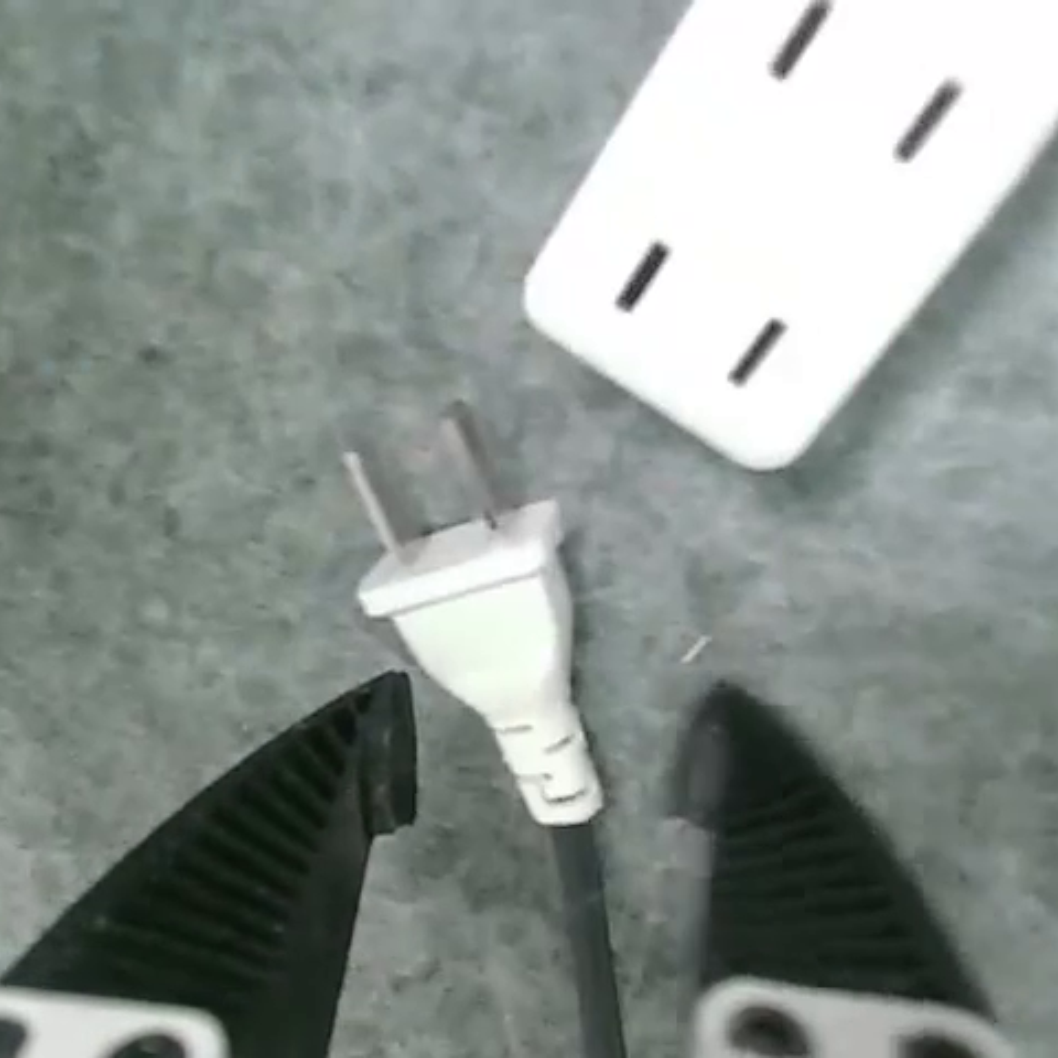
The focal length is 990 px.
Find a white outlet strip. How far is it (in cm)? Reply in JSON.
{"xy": [840, 197], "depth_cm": 8.8}
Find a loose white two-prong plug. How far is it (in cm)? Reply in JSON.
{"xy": [479, 591], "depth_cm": 11.7}
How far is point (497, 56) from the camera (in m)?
0.107
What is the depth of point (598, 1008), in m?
0.144
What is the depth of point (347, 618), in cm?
13.5
